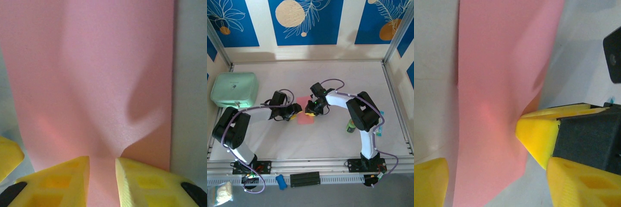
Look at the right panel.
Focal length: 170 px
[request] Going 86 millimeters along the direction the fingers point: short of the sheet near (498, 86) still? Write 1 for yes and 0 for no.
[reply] 0
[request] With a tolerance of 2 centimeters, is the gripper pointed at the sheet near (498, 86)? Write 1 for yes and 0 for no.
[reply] 0
